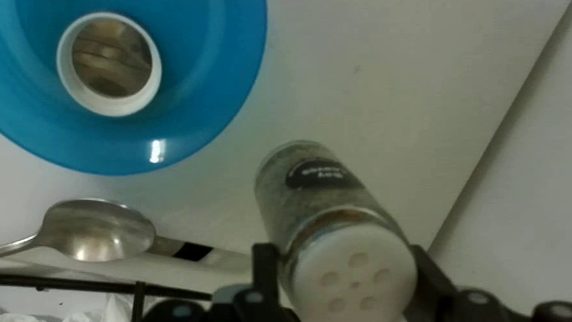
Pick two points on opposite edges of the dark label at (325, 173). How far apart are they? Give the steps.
Real size ≈ 2.5 cm
Endpoints: (287, 173), (351, 173)
Apparent size = 351 - 287 = 64 px
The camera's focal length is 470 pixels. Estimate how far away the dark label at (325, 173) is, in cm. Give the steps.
Distance = focal length × real size / apparent size = 470 × 2.5 / 64 = 18.4 cm
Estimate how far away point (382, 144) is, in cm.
26.8
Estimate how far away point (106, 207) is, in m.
0.241
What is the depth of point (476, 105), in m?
0.265
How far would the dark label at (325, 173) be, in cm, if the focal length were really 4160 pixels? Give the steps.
Distance = focal length × real size / apparent size = 4160 × 2.5 / 64 = 162.5 cm
